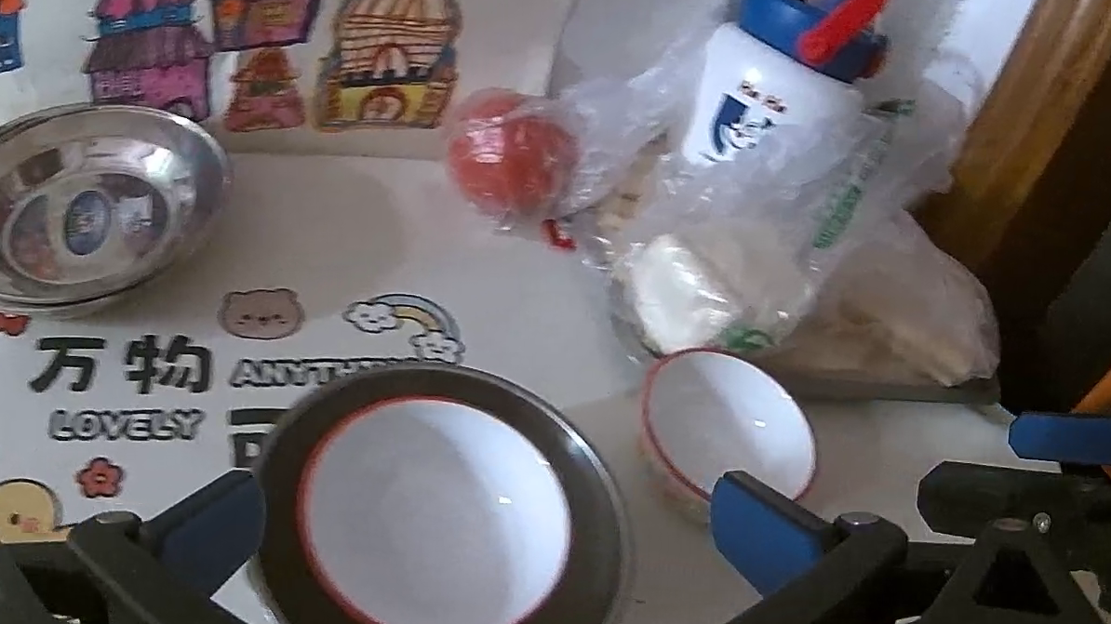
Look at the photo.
If this photo were mirrored left-to-right, would the drinking bottle at [777, 79] then appear to the left of the red ball?

yes

Suppose the robot spins its wrist half a turn around the camera's viewing axis. Would the red ball then appear left or right of the drinking bottle at [777, 79]?

right

